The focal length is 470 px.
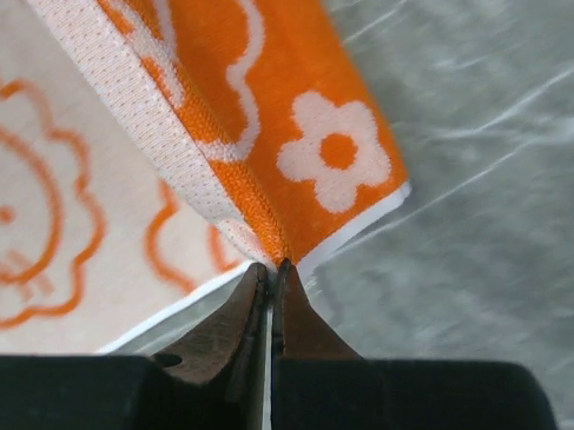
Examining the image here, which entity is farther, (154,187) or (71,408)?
(154,187)

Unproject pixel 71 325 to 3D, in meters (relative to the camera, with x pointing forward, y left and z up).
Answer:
(0.292, 0.136, -0.070)

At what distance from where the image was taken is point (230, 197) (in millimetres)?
135

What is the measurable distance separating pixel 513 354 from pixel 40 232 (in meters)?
0.292

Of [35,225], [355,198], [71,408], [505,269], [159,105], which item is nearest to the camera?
[71,408]

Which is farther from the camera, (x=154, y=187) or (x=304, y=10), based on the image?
(x=154, y=187)

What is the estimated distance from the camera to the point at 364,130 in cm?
19.7

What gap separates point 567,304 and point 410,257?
0.093 m

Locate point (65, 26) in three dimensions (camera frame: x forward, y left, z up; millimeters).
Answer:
(125, 60, 51)

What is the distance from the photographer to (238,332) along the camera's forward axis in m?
0.088

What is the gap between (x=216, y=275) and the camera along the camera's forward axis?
273 mm

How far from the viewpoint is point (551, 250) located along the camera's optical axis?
0.254 meters

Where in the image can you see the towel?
(245,90)

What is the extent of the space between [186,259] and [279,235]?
0.145 meters

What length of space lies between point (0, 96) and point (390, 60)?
0.221 meters

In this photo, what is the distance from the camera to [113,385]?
3.3 cm

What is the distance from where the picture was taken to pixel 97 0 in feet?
0.403

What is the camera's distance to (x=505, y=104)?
0.785 feet
